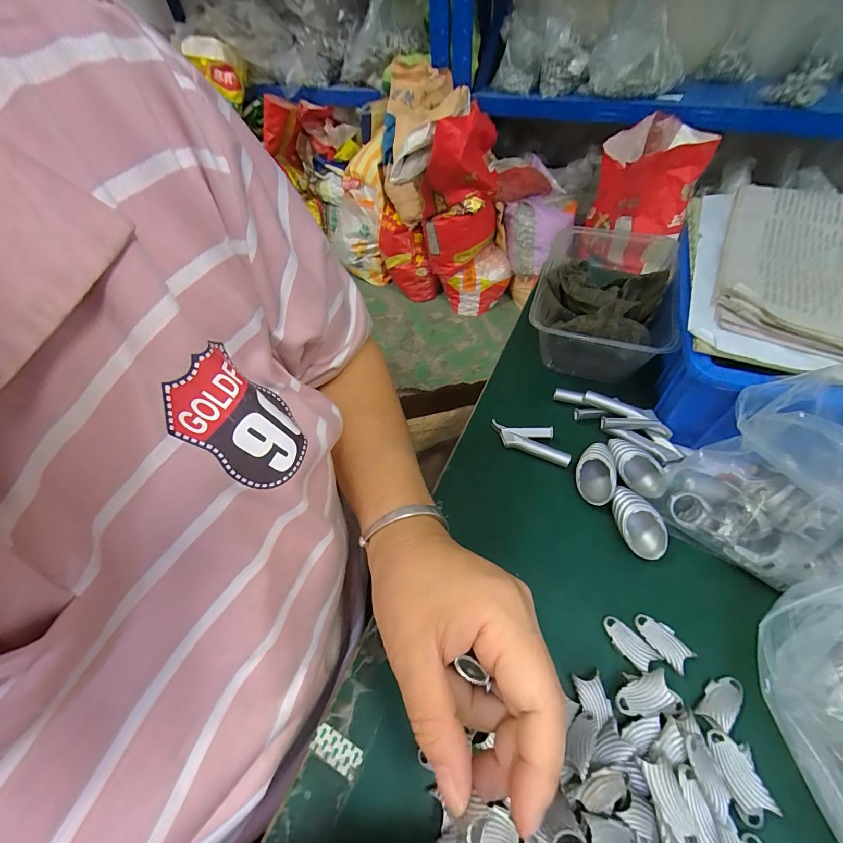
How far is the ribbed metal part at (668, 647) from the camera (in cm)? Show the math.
Edges: (634, 617), (684, 670)
Actual size ≈ 4.1 cm
Apparent size = sqrt((684 - 634)^2 + (670 - 617)^2) = 73 px
Focal length ≈ 380 px
Depth = focal length * actual size / apparent size = 380 * 4.1 / 73 = 21.3 cm
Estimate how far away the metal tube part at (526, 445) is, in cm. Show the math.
Edges: (492, 426), (570, 454)
Actual size ≈ 6.5 cm
Apparent size = sqrt((570 - 492)^2 + (454 - 426)^2) = 83 px
Depth = focal length * actual size / apparent size = 380 * 6.5 / 83 = 29.8 cm
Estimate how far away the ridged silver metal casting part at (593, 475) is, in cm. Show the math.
Edges: (597, 442), (597, 507)
Actual size ≈ 4.6 cm
Apparent size = 507 - 442 = 65 px
Depth = focal length * actual size / apparent size = 380 * 4.6 / 65 = 26.9 cm
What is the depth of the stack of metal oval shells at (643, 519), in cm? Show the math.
Edges: (617, 487), (660, 559)
Actual size ≈ 5.4 cm
Apparent size = sqrt((660 - 617)^2 + (559 - 487)^2) = 84 px
Depth = focal length * actual size / apparent size = 380 * 5.4 / 84 = 24.4 cm
